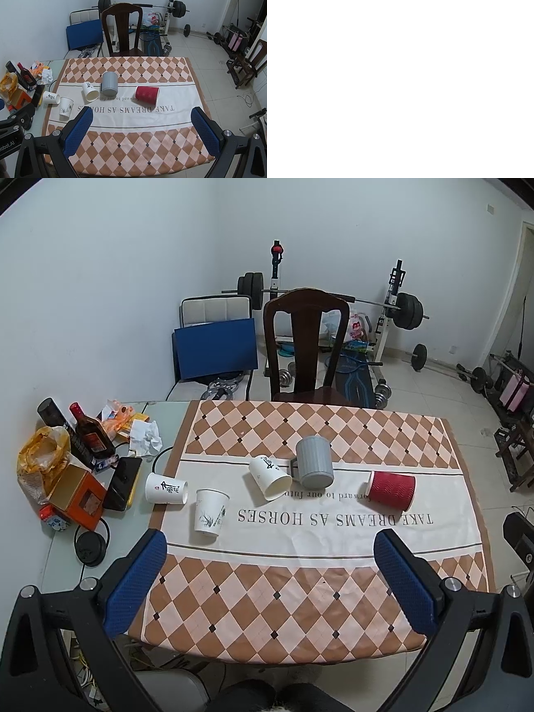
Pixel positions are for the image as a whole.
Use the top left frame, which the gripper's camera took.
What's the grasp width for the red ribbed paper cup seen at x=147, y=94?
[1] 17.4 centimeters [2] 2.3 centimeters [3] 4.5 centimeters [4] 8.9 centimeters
4
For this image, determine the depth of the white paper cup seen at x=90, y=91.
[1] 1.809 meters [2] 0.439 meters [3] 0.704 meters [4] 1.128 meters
2
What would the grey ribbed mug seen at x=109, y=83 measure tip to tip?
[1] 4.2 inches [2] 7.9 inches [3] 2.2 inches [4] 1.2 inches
1
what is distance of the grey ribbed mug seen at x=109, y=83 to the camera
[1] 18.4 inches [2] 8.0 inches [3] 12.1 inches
1
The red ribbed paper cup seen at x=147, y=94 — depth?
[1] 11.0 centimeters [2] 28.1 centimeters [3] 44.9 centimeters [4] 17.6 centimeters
3
